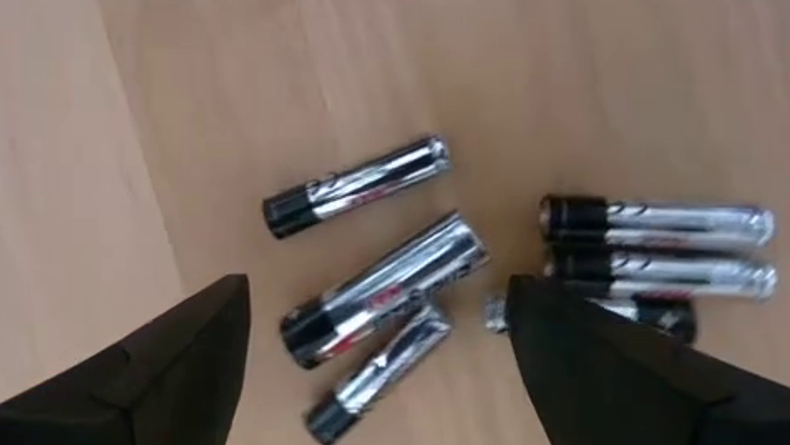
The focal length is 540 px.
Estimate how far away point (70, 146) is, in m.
0.13
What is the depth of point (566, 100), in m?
0.11
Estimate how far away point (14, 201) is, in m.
0.14
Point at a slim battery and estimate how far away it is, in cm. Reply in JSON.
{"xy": [344, 405], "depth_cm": 12.3}
